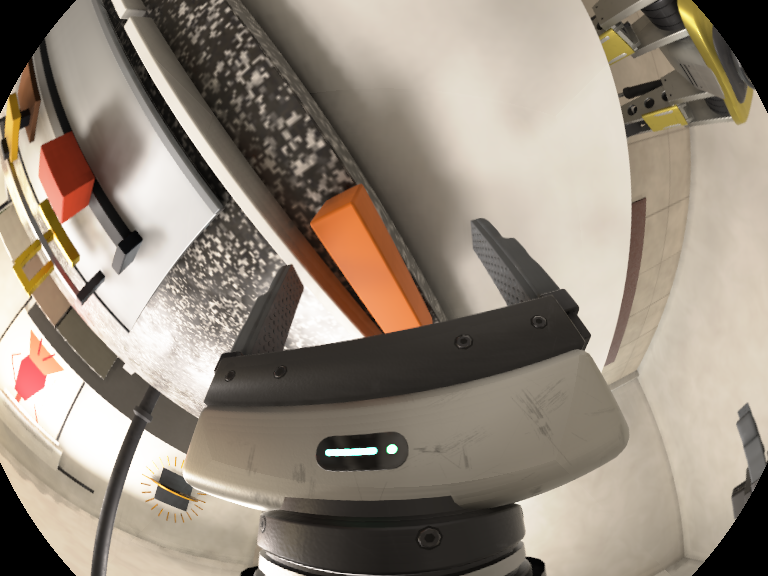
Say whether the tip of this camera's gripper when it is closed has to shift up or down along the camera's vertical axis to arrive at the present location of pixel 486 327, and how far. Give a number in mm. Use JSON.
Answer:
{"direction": "down", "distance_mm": 30}

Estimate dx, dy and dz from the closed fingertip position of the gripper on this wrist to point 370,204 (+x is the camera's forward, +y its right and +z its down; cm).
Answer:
(1.0, -0.7, -3.5)

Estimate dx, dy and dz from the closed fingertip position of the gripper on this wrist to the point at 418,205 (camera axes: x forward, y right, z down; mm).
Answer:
(53, 30, -49)

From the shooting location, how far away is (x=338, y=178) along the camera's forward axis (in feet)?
0.523

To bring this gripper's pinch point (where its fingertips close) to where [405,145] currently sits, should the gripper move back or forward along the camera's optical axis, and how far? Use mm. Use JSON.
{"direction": "forward", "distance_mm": 22}

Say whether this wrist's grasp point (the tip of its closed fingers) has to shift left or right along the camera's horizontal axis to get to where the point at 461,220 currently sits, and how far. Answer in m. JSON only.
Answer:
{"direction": "right", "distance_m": 0.069}

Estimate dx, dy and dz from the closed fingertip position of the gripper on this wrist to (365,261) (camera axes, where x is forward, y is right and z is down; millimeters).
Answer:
(2, -10, 4)

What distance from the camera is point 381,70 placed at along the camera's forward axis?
0.136 m

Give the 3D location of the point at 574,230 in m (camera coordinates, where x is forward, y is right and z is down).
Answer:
(0.202, 0.193, -0.058)

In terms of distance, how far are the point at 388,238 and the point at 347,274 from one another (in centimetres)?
4.0

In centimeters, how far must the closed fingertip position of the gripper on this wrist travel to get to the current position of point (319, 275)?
6.3

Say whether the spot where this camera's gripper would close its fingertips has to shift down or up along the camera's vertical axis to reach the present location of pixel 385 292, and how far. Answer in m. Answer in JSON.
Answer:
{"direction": "down", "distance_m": 0.023}

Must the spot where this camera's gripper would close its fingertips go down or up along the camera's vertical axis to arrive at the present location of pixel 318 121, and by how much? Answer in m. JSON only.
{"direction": "up", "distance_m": 0.091}

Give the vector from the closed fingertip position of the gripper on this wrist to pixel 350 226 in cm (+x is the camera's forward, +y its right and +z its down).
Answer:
(-1.2, -1.7, -1.5)

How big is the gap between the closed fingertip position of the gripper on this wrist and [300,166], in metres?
0.084

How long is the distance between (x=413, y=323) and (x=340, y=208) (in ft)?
0.323

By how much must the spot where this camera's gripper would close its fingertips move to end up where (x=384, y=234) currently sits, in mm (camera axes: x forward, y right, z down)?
(18, 2, -16)

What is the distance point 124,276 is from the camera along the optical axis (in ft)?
0.705

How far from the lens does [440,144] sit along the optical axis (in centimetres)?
17.0

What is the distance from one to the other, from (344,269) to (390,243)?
40mm
